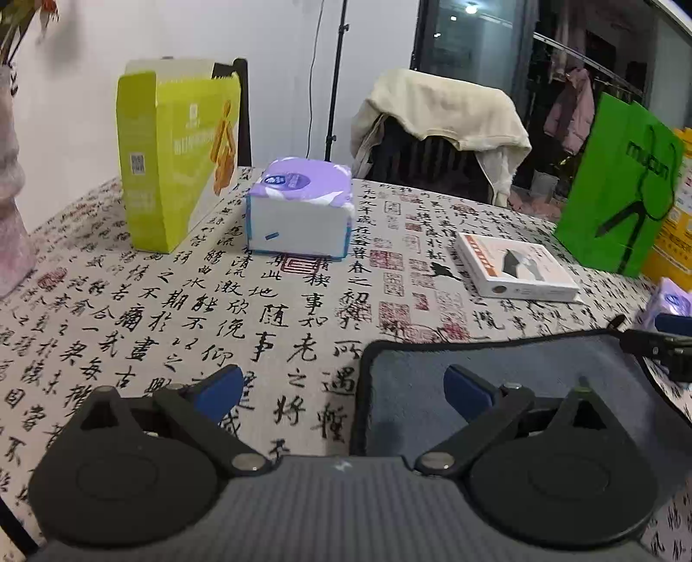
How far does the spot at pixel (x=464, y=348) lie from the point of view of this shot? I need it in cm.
22.7 centimetres.
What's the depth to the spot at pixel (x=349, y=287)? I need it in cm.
28.7 centimetres.
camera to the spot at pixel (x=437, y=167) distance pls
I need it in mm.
1174 millimetres.
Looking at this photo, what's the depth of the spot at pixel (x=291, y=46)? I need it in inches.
45.9 inches.
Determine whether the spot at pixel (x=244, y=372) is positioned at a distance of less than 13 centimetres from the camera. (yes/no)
No.
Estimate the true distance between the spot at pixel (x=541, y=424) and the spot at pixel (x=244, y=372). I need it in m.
0.174 metres.
